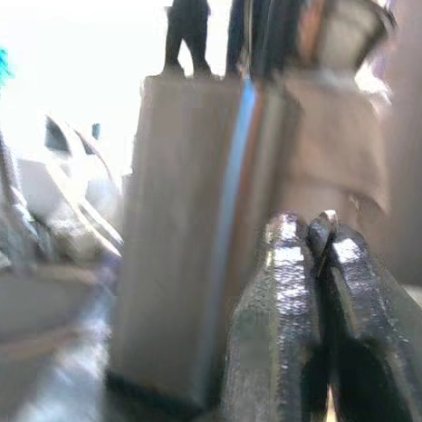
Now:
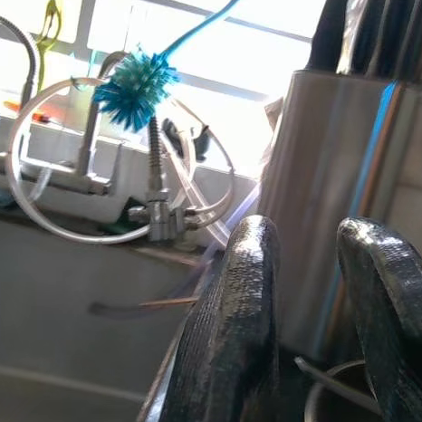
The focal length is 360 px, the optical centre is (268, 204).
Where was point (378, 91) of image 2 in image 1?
[235, 94]
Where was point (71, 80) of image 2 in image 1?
out of view
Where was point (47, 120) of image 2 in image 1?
out of view
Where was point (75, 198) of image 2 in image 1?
out of view
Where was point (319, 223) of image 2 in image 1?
[183, 251]
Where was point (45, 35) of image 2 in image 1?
out of view
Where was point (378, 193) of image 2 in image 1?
[246, 212]
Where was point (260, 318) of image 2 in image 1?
on the gripper
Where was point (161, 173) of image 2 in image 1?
[13, 193]
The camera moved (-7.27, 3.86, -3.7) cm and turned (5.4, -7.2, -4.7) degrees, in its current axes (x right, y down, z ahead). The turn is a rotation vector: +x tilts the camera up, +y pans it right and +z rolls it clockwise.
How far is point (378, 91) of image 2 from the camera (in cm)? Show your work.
Match in image 1: (235, 94)
Lens distortion: small
With the camera's turn undone = (235, 94) rotated by (-5.4, 7.2, 4.7) degrees = (288, 130)
Disparity in x = 288 - 378 = -90 px
Pixels from centre = 288 - 268 = 20 px
Depth = (focal length * move right - pixels from centre * move ahead) / disparity = (360 * (-7.27) - 20 * (-3.7)) / (-90) = (-2617.2 - (-74)) / (-90) = -2543.2 / (-90) = 28.3 cm
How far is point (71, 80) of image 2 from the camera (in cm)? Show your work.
Match in image 1: out of view, so can't triangulate
Estimated depth: about 49.8 cm
